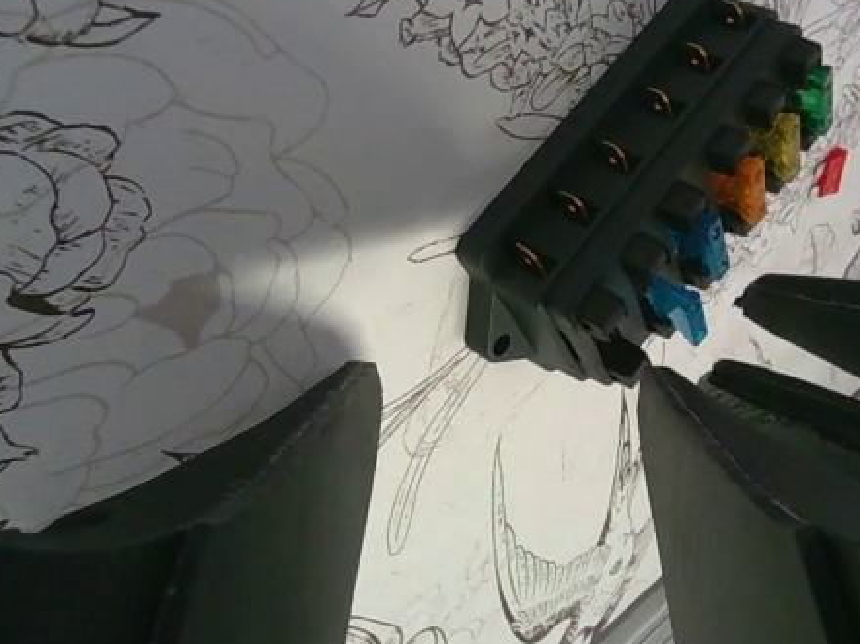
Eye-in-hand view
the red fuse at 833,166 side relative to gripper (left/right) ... right
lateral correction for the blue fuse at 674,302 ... right
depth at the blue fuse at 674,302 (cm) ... 16.4
